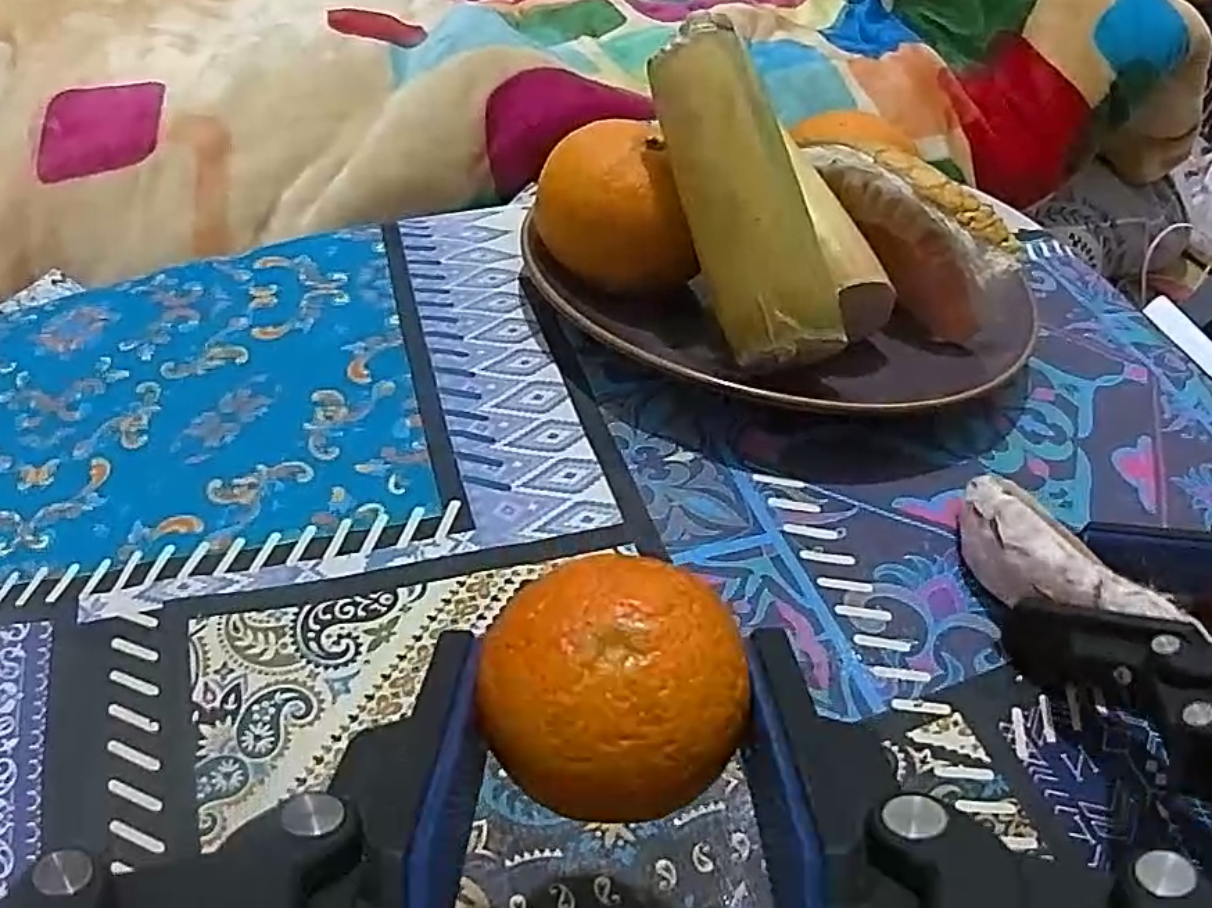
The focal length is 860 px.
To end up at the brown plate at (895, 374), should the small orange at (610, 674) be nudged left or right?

right

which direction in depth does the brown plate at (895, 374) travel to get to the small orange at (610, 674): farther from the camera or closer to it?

closer

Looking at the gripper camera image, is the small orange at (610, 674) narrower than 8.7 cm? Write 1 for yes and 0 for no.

1

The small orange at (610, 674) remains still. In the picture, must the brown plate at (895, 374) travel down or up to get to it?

down

